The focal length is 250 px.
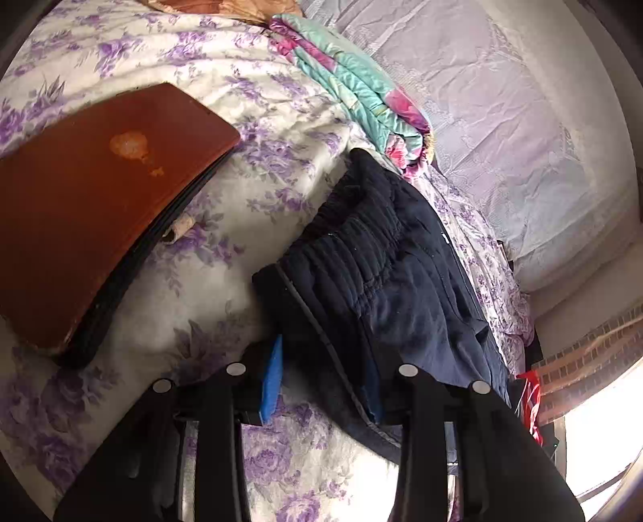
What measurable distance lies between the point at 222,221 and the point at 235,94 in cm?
14.0

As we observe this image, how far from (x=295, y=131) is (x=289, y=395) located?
8.47 inches

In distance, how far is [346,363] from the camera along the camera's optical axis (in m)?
0.10

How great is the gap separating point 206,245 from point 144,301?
0.04 metres

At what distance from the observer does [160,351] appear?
0.06 meters

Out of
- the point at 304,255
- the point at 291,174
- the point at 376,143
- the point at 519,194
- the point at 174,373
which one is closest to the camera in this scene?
the point at 174,373

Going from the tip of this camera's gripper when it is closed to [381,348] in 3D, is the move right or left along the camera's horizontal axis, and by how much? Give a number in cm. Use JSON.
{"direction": "right", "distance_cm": 2.4}

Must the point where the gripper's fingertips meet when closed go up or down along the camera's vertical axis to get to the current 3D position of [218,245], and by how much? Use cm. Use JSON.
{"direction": "up", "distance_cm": 4.3}

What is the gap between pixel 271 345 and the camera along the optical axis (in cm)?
9.0

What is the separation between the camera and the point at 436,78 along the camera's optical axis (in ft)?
1.81

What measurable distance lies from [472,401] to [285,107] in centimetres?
27.3

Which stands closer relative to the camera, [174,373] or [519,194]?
[174,373]

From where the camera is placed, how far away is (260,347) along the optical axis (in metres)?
0.09

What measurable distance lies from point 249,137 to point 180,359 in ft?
0.50

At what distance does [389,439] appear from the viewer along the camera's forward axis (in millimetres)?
89

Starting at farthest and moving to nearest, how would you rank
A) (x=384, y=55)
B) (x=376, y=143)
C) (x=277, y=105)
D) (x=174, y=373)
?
(x=384, y=55), (x=376, y=143), (x=277, y=105), (x=174, y=373)

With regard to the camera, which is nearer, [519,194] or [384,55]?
[384,55]

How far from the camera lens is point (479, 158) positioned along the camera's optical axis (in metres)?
0.66

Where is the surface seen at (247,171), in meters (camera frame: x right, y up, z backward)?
(-0.044, 0.056, -0.139)

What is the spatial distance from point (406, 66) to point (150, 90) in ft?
2.62

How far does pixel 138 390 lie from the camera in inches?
1.99

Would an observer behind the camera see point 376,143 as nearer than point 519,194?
Yes

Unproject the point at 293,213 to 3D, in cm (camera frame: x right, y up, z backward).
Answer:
(-1.5, 2.9, -14.4)

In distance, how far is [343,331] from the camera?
0.339 ft

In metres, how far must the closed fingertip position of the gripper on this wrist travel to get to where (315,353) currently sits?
0.03

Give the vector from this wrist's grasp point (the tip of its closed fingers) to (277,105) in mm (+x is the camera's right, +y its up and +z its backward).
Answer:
(-41, 193, -78)

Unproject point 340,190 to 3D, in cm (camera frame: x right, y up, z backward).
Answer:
(1.8, 6.3, -20.6)
